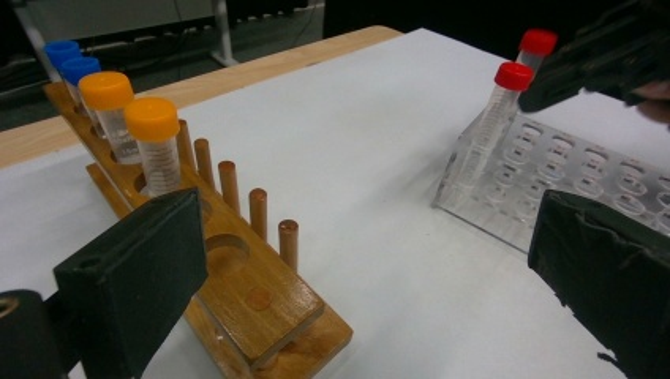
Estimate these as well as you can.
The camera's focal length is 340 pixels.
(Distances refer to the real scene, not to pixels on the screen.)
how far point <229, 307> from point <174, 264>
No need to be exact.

approx. 6 centimetres

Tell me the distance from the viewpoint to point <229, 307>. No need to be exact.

approx. 13 centimetres

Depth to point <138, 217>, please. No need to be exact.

approx. 7 centimetres

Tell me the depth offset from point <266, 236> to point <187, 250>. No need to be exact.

approx. -13 centimetres

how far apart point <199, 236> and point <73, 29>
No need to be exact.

approx. 173 centimetres

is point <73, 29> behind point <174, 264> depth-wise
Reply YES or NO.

YES

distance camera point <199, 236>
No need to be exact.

approx. 8 centimetres

